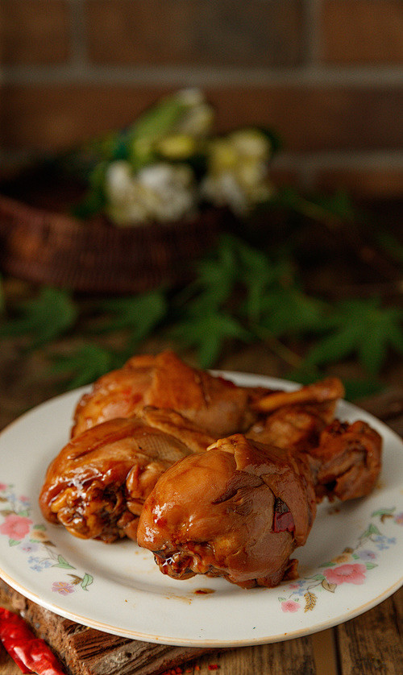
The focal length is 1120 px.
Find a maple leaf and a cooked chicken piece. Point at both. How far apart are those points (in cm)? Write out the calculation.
Maple leaf: pixel (208, 334), depth ≈ 75.7 cm
Cooked chicken piece: pixel (251, 504), depth ≈ 50.2 cm
Offset across the image ≈ 7.9 cm
Depth offset = 75.7 − 50.2 = 25.5 cm
Total distance = √(offset across the image² + depth offset²) = √(7.9² + 25.5²) = 26.7 cm
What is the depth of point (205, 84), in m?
1.03
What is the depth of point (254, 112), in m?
1.05
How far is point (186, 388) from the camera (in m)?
0.58
